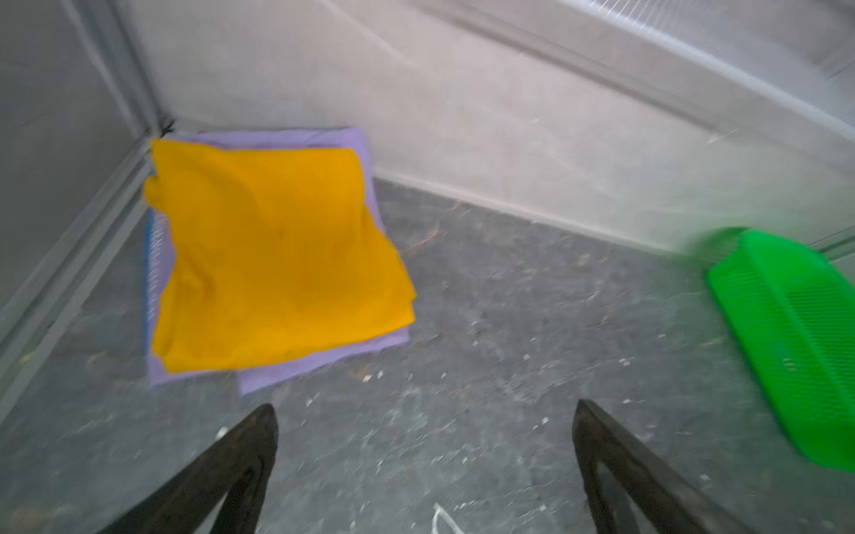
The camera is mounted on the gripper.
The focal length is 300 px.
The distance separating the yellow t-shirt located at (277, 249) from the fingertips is 247 mm.
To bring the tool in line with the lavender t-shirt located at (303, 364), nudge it left.
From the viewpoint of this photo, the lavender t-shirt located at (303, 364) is 300 mm away.
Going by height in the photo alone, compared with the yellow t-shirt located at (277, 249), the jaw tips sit lower.
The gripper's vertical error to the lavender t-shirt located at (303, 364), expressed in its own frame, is 139 mm down.
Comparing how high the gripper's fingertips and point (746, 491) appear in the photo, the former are higher.
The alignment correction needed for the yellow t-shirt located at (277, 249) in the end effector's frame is 143 mm left and 38 mm down.
